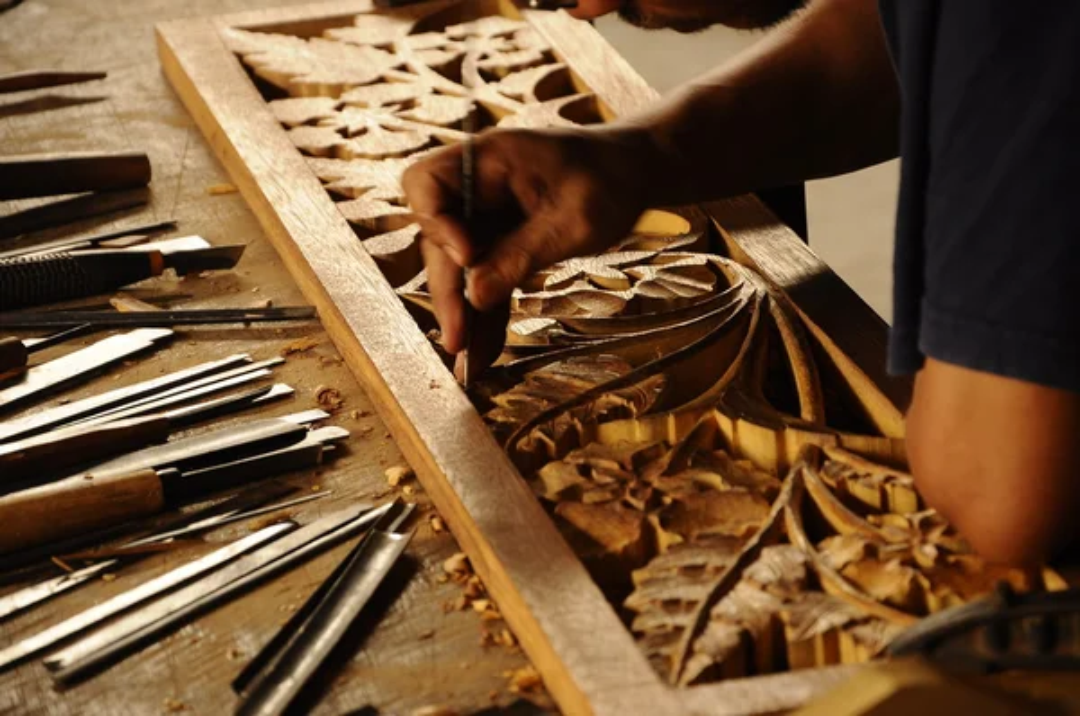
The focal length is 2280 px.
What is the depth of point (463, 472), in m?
1.205
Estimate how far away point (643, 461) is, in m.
1.227
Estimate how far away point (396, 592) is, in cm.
116.3
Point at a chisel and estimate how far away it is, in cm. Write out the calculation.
Location: (207, 592)
Edges: (53, 675), (387, 506)
Apparent size = √((387 − 53)² + (675 − 506)²) = 374 px
Actual size ≈ 19.0 cm
Distance = focal length × actual size / apparent size = 2280 × 19.0 / 374 = 115.8 cm
